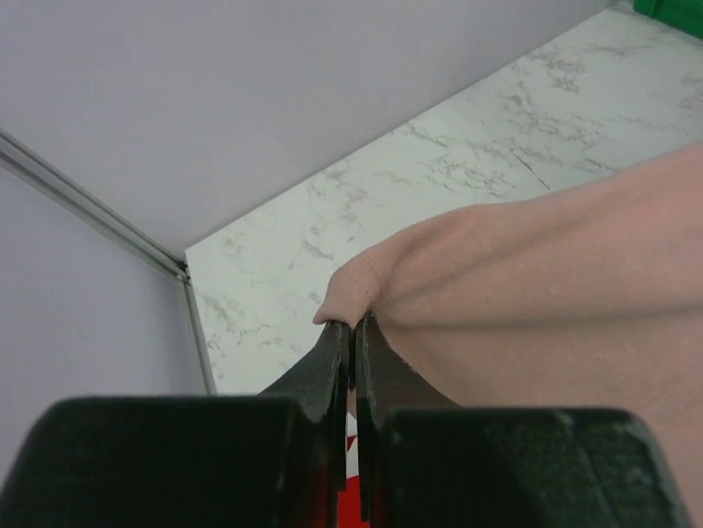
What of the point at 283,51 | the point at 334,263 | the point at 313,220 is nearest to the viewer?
the point at 283,51

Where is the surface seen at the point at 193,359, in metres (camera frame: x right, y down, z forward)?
(-0.282, 0.160, 0.738)

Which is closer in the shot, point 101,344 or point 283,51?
point 101,344

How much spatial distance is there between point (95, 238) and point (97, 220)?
0.111 ft

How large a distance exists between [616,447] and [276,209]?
2.574ft

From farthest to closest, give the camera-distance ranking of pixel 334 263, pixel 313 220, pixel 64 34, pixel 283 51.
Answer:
1. pixel 313 220
2. pixel 334 263
3. pixel 283 51
4. pixel 64 34

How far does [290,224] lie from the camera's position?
76.1 centimetres

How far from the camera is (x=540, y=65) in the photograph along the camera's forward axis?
756 mm

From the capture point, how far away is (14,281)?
0.475 m

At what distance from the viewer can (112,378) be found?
54.1cm

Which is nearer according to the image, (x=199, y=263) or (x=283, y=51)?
(x=283, y=51)

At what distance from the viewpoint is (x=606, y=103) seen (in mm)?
677

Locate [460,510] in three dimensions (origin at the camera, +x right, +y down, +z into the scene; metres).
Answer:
(0.007, 0.017, 0.029)

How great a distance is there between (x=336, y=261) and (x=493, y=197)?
0.264m

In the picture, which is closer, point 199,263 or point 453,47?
point 453,47

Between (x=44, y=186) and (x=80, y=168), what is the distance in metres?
0.054

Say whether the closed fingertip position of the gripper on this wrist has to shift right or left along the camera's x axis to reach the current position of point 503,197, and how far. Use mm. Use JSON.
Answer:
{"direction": "right", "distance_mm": 224}

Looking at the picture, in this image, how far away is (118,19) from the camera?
508 mm

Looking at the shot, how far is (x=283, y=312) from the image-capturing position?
26.79 inches

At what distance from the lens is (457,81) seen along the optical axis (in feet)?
2.527

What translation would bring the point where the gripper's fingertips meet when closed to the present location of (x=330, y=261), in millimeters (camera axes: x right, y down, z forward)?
(-43, -26, 550)

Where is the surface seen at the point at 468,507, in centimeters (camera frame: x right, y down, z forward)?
(0.8, 1.7, 2.9)

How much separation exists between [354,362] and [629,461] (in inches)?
2.94

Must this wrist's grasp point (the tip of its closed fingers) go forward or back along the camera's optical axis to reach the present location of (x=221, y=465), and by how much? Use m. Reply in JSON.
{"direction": "back", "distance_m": 0.118}

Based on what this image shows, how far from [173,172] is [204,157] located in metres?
0.056

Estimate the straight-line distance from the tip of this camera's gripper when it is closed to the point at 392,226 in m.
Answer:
0.553

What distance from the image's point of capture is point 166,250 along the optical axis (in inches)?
31.72
